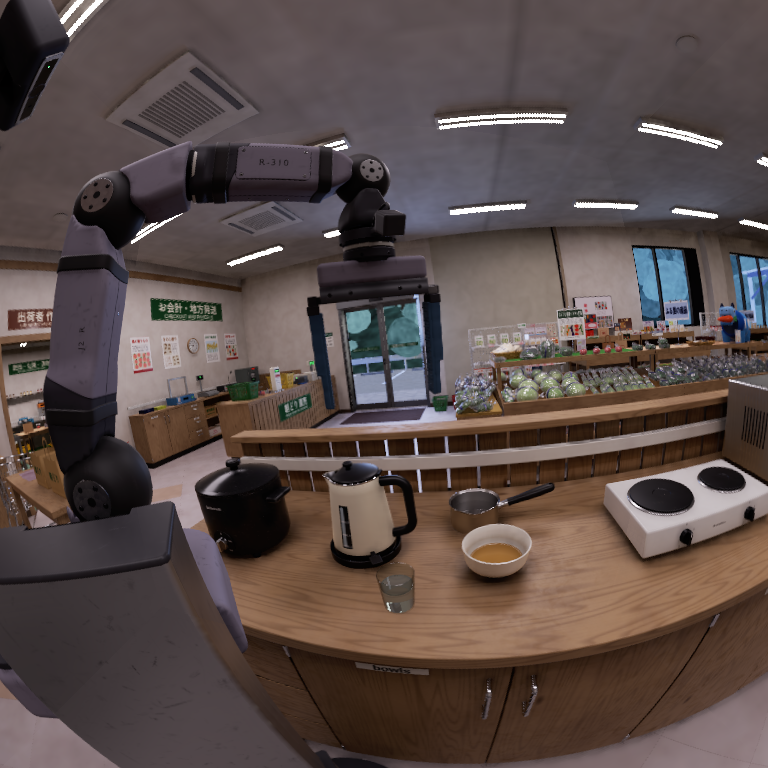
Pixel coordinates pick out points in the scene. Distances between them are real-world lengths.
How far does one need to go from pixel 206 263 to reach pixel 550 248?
6.704 m

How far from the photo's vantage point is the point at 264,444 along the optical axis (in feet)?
3.895

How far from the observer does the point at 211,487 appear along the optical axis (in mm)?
736

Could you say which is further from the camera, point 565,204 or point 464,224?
point 464,224

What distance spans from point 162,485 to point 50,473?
273.3 cm

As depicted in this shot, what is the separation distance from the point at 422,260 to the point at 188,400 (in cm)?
573.3

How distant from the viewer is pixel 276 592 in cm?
60.1

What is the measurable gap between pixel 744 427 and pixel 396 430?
122.7 centimetres

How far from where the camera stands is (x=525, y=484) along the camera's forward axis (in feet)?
3.226

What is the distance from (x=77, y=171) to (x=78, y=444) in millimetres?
3484

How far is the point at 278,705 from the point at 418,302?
249.14 inches

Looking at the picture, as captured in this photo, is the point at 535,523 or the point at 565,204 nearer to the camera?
the point at 535,523

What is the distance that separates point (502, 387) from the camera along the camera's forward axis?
129.24 inches

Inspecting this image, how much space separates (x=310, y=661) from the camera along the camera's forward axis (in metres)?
0.495

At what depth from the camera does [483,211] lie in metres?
4.745

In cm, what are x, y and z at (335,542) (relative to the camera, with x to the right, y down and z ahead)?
(-11.7, 38.2, 72.5)

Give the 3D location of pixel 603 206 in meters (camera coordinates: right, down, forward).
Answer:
(3.612, -2.921, 4.016)

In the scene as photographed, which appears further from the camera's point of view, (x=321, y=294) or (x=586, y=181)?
(x=586, y=181)

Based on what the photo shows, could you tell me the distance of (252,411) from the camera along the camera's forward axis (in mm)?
4047

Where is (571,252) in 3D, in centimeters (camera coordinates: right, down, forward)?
(372.8, -261.4, 544.9)

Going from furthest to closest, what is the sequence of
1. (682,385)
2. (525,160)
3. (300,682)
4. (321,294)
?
1. (525,160)
2. (682,385)
3. (300,682)
4. (321,294)

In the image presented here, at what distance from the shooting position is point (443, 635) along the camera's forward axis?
451mm

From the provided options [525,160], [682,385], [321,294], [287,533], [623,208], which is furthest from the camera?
[623,208]
